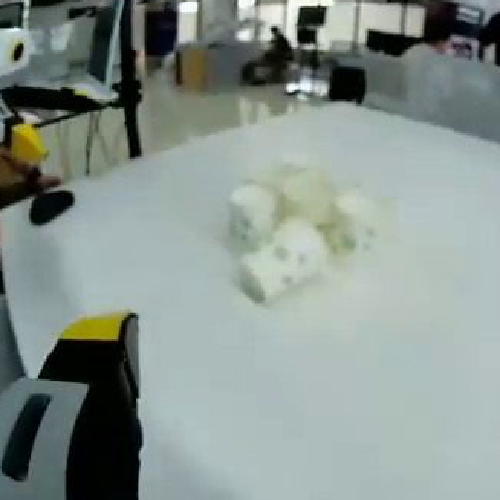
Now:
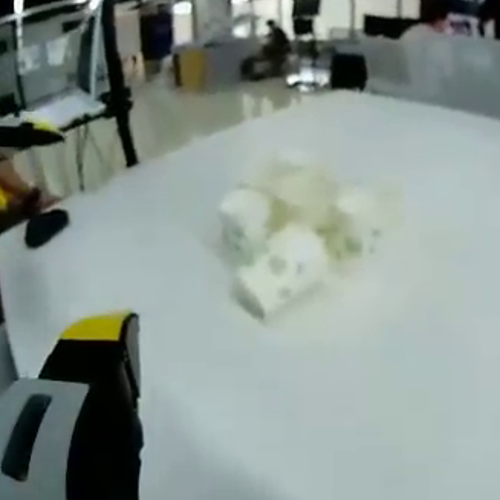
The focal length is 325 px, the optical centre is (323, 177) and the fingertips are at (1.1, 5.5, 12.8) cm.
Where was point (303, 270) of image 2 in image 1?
[304, 260]
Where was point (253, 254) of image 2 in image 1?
[258, 243]
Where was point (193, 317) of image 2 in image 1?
[196, 300]
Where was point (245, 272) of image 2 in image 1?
[250, 259]
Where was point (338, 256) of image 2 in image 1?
[335, 250]
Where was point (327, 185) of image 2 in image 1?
[329, 186]
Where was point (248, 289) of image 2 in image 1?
[252, 275]
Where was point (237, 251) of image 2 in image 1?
[243, 240]
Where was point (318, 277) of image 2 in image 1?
[317, 268]
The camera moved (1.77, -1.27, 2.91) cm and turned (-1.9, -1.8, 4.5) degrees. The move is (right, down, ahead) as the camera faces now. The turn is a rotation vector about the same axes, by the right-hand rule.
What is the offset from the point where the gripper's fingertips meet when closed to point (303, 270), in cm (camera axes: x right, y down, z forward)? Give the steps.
Same point in image 1: (304, 260)
Lens distortion: small
Corrected for the turn = (304, 260) rotated by (1.9, 1.8, -4.5) degrees = (320, 249)
Shift in y = 249 - 270 = -21 px
Pixels from centre = 249 - 177 = 72 px
Depth = (focal length · move down - pixels from centre · move ahead) / shift = (325 · (-1.27) - 72 · 2.91) / (-21) = (-412.75 - 209.52) / (-21) = -622.27 / (-21) = 29.6 cm
Right of the camera ≈ -1.8 cm
Down from the camera ≈ 8.7 cm
Offset = (right, down, depth) - fingertips = (-1.8, 8.7, 29.6) - (1.1, 5.5, 12.8) = (-2.9, 3.2, 16.8) cm
If I closed now, would that point be between the fingertips? no
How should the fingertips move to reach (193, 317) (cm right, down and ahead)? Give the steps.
Same point in image 1: (196, 300)
Lens distortion: too large to triangulate
Estimated depth ≈ 29.1 cm
Right of the camera ≈ -13.3 cm
Down from the camera ≈ 14.3 cm
Offset = (right, down, depth) - fingertips = (-13.3, 14.3, 29.1) - (1.1, 5.5, 12.8) = (-14.4, 8.8, 16.3) cm
If I closed now, would that point be between the fingertips? no
